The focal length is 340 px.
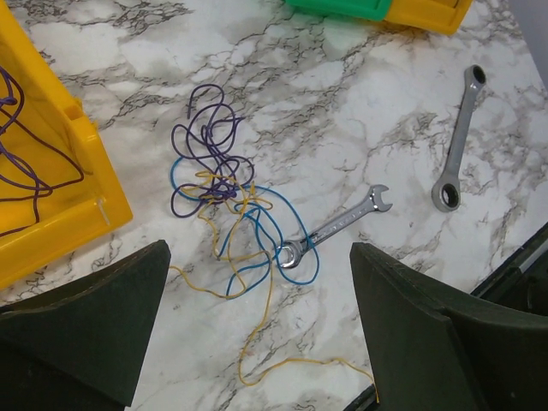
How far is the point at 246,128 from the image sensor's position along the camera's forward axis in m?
0.297

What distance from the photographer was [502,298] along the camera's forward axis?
1.344 feet

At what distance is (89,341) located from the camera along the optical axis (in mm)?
84

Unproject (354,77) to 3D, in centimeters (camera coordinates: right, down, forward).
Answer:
(8.6, -14.5, 36.7)

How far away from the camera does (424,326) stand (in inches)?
3.13

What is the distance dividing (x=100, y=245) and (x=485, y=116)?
500 mm

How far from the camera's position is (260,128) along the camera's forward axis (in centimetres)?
30.4

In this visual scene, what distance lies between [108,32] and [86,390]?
26.8 cm

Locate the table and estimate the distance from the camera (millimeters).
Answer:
(360, 103), 363 millimeters

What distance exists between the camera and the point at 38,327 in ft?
0.220

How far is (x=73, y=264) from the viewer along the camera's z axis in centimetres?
22.3

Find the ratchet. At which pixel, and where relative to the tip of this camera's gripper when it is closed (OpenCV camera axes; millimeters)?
[455, 139], offset (232, -107, 268)

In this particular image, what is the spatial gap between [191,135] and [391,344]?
22.6cm

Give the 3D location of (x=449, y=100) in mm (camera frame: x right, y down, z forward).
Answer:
(226, -142, 434)

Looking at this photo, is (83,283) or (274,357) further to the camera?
(274,357)

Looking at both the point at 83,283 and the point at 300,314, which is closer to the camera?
the point at 83,283

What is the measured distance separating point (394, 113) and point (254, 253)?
236mm

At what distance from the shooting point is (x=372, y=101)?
14.64 inches

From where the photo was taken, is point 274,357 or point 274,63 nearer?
point 274,357
